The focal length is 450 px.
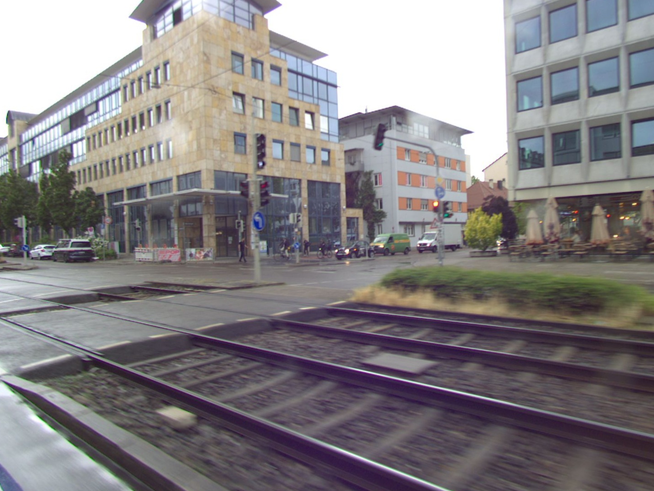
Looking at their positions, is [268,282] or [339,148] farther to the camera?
[339,148]

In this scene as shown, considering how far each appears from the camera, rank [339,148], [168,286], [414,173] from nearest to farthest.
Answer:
1. [168,286]
2. [339,148]
3. [414,173]

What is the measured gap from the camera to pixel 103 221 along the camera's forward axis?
44.1 metres

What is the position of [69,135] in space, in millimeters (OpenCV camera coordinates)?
(-32001, -13284, 57492)

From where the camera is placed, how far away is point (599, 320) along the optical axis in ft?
23.3

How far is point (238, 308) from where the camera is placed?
978 cm

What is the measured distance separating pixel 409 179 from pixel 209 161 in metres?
30.2

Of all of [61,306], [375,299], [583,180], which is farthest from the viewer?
[583,180]

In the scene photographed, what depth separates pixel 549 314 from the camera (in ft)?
25.2

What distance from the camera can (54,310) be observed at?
35.6 feet

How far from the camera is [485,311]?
26.8ft

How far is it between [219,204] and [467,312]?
3142 centimetres

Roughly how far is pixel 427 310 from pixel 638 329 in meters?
3.47

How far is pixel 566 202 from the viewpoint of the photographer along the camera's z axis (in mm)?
27705

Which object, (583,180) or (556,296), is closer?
(556,296)

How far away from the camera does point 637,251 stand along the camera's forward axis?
20.8 meters

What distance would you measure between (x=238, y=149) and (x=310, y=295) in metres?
33.3

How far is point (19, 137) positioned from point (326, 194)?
5500cm

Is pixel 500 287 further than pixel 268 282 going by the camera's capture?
No

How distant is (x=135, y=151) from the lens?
146 ft

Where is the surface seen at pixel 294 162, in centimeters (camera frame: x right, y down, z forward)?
(-302, -768, 4303)

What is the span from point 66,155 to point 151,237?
582 inches

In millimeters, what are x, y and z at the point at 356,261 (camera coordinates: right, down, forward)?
(2135, 1105, 32629)
